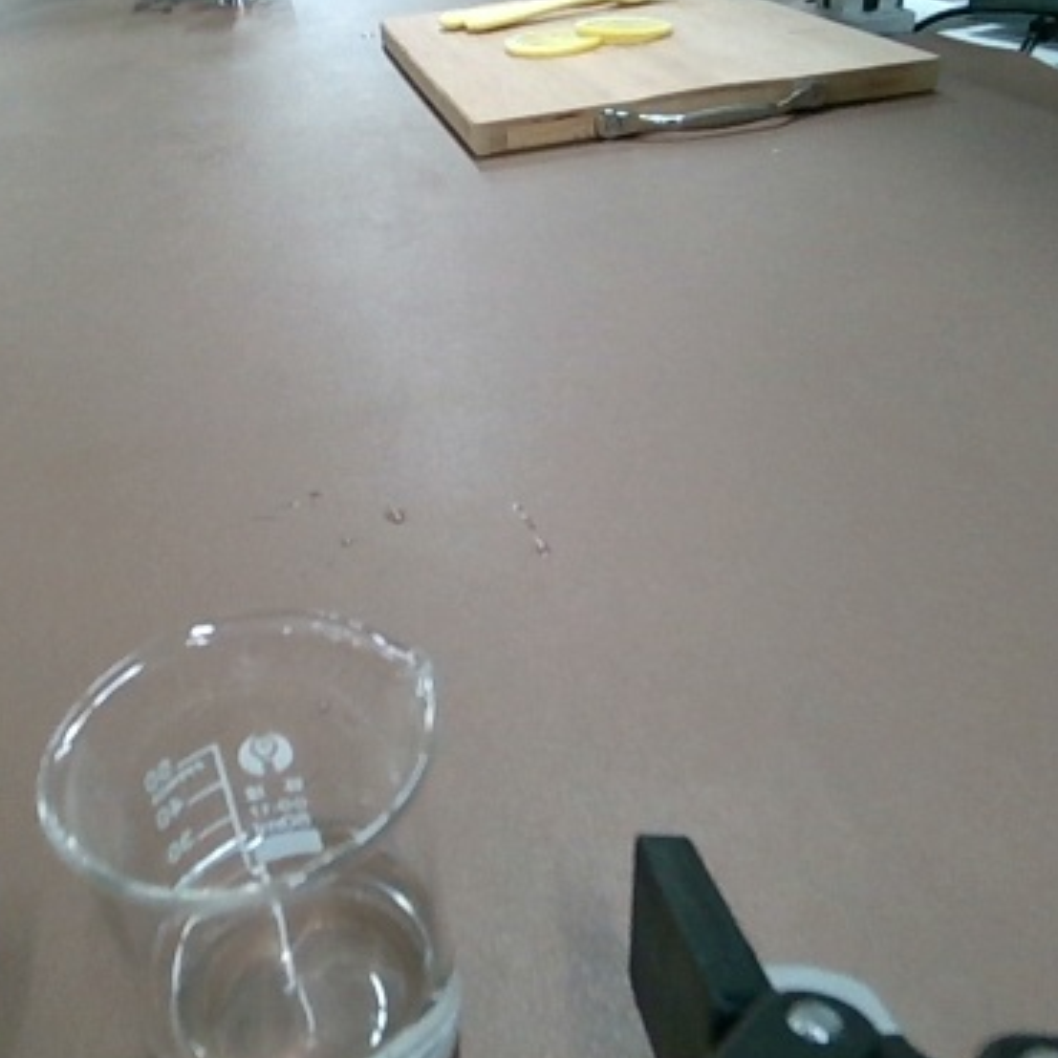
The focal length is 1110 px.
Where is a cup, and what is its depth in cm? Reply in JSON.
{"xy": [230, 784], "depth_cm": 18.9}
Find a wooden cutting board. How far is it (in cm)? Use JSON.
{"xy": [741, 47], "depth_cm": 61.0}
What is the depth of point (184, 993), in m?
0.168
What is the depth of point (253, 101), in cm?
69.9
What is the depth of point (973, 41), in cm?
65.9
